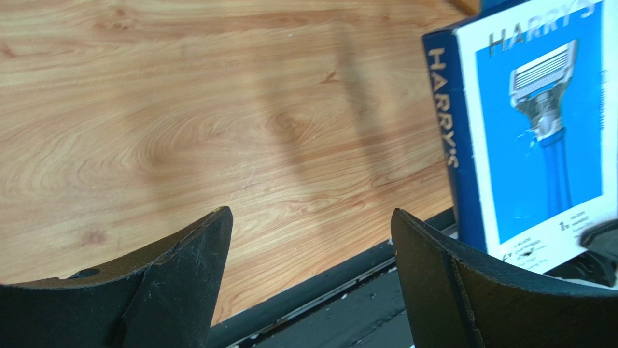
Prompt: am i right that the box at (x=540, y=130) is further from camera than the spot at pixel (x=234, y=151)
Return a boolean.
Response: false

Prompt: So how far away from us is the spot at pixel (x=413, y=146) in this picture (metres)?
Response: 0.403

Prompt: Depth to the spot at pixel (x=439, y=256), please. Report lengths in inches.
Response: 3.6

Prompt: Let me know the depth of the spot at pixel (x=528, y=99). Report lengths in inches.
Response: 7.4

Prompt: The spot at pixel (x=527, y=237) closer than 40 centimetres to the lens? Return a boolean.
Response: true

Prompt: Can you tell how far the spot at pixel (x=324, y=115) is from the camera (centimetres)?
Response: 33.7

